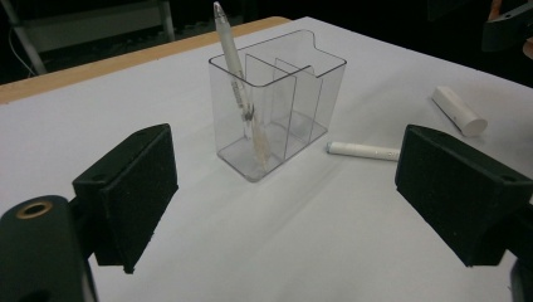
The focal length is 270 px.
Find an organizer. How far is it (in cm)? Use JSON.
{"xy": [291, 79], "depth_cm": 21.2}
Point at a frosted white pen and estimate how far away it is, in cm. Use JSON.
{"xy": [336, 147], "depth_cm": 29.1}
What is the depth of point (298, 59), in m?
0.30
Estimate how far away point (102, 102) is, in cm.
34.7
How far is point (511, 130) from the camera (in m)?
0.35
